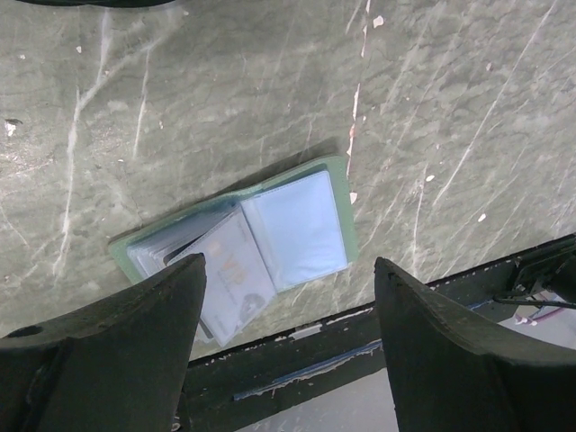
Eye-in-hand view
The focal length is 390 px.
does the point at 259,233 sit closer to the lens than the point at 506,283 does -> Yes.
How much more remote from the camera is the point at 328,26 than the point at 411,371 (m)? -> 0.126
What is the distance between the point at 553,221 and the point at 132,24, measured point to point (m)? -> 0.493
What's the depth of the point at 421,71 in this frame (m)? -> 0.265
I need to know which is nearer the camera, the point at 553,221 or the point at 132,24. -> point at 132,24
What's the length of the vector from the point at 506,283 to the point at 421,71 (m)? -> 0.348
